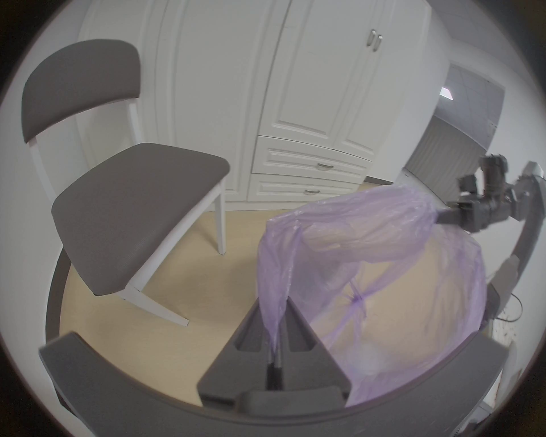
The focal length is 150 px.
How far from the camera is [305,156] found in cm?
69.0

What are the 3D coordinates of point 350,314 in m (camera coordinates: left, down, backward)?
(-0.354, 0.436, -0.552)

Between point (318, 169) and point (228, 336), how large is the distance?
2.860 ft

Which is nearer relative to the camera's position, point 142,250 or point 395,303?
point 142,250

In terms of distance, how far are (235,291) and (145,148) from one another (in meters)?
0.592

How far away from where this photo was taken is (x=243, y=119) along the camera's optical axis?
0.498m

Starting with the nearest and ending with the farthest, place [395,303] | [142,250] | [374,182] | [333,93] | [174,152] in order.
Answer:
[142,250] → [174,152] → [333,93] → [395,303] → [374,182]

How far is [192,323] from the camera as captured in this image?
41.5cm

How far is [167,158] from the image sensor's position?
1.003 ft

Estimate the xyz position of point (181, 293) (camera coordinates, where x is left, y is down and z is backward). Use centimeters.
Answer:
(35.7, 29.1, -47.7)

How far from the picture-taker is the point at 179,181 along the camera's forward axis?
25.8cm

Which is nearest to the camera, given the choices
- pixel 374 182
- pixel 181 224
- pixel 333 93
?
pixel 181 224

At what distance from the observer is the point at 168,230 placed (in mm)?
197

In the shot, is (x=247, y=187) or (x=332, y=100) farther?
(x=247, y=187)

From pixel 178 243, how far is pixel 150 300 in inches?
18.53

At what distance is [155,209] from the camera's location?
0.196 meters

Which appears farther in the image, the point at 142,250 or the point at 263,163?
the point at 263,163

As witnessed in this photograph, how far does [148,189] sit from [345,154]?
34.52 inches

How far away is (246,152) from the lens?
60.7 centimetres

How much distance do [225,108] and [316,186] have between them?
64.7cm

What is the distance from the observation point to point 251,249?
27.64 inches

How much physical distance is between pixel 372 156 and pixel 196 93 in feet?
3.270

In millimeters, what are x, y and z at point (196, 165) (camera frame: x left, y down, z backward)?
(179, -125, -310)
